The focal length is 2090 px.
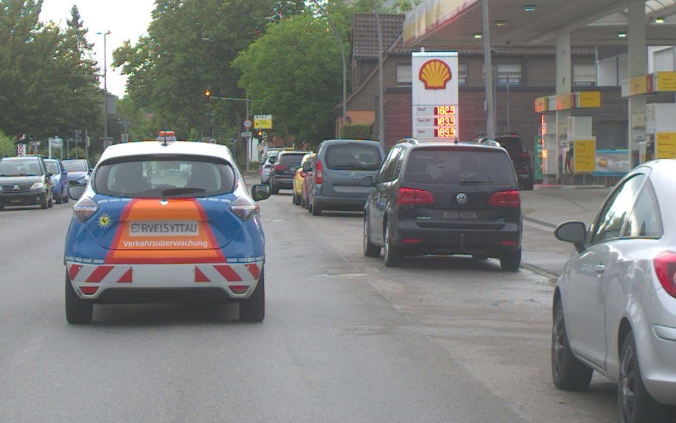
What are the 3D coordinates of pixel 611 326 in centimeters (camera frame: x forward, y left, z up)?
(1169, -151, -63)

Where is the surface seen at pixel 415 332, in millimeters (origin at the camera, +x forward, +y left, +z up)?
(17081, -629, -977)

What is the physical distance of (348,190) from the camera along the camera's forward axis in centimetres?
4781

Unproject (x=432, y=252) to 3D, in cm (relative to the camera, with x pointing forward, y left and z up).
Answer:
(2673, -121, -52)

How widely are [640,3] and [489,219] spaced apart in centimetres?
2917

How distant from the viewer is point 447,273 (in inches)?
1010

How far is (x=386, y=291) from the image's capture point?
72.2 ft

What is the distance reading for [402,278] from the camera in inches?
958

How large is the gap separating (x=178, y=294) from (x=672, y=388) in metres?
7.29

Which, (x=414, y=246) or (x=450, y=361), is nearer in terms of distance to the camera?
(x=450, y=361)

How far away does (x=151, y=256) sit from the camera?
16779 millimetres

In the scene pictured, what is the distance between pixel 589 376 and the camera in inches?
504

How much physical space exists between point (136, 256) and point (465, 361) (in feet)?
10.8

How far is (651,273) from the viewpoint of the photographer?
10.5 meters

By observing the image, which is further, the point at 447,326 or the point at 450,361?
the point at 447,326

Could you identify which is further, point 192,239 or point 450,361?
point 192,239

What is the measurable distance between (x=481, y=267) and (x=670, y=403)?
16555 mm

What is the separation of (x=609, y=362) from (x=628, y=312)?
1140 millimetres

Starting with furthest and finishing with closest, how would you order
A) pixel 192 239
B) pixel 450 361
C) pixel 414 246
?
1. pixel 414 246
2. pixel 192 239
3. pixel 450 361

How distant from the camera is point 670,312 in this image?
33.4ft

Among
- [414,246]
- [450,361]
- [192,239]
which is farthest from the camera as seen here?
[414,246]

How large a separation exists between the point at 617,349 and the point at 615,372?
0.41 feet

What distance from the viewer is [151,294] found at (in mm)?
16787
